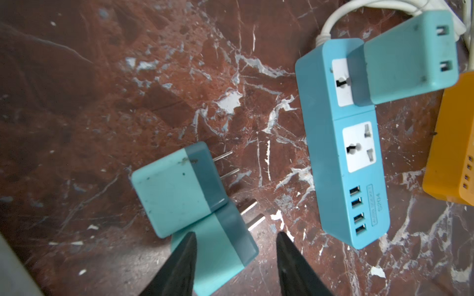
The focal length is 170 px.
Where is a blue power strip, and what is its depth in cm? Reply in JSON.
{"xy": [341, 128], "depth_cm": 13.0}
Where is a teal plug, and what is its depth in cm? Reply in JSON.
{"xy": [178, 186], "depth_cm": 9.5}
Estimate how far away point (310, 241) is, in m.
0.159
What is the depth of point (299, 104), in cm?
15.4
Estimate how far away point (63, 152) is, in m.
0.099
